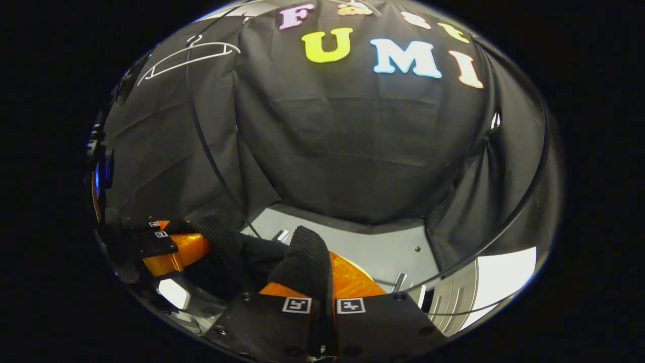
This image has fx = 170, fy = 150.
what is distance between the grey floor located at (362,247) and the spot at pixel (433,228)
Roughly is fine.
Measured in 3D, the distance from the grey floor located at (362,247) to the spot at pixel (433,228) is 485 millimeters.
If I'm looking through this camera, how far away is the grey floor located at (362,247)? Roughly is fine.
The z-distance from the camera to the grey floor located at (362,247) is 794 millimeters.
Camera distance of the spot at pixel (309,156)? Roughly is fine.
The camera is separated from the spot at pixel (309,156) by 839 millimeters.
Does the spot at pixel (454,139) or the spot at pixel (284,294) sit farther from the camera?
Between the spot at pixel (284,294) and the spot at pixel (454,139), the one that lies farther from the camera is the spot at pixel (454,139).
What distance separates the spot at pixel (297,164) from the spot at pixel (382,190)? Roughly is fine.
The 3D distance between the spot at pixel (297,164) and the spot at pixel (382,190) comes to 492 millimeters.
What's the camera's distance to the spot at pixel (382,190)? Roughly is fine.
Relative to the camera, the spot at pixel (382,190) sits at a depth of 830 millimeters.
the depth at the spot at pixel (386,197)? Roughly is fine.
The range from the camera to the spot at pixel (386,197) is 851 millimeters.
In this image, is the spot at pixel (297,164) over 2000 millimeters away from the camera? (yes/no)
no
